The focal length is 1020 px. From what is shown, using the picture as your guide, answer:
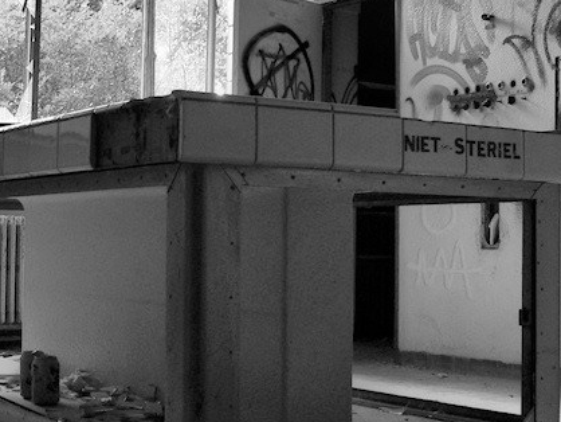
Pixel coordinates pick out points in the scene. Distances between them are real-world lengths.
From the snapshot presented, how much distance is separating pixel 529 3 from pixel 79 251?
3.98 m

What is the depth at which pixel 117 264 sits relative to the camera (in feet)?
10.0

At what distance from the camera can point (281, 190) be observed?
2448mm

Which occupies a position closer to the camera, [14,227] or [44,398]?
[44,398]

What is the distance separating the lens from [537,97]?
6235 mm

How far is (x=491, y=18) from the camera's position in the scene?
21.4 ft

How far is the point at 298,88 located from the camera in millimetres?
8036

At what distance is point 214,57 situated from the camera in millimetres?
8186

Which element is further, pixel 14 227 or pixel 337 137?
pixel 14 227

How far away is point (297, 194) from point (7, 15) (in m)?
6.03

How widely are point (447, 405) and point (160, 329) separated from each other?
0.84 metres

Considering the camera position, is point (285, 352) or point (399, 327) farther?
point (399, 327)

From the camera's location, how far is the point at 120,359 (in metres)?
3.11

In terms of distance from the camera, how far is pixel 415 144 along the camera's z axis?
7.43 feet

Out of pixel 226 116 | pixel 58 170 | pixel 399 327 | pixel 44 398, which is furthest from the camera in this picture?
pixel 399 327

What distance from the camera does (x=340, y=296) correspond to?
255 centimetres

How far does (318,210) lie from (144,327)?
75 centimetres

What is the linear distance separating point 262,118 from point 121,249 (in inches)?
44.7

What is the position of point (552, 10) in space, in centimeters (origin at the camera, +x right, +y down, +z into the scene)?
(167, -123, 613)

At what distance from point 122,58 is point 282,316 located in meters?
6.59

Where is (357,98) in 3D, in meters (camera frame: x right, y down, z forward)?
(0.65, -0.94, 8.47)

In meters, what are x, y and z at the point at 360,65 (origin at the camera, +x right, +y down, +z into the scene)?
(0.70, -1.27, 8.81)

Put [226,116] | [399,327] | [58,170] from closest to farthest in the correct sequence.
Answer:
[226,116]
[58,170]
[399,327]
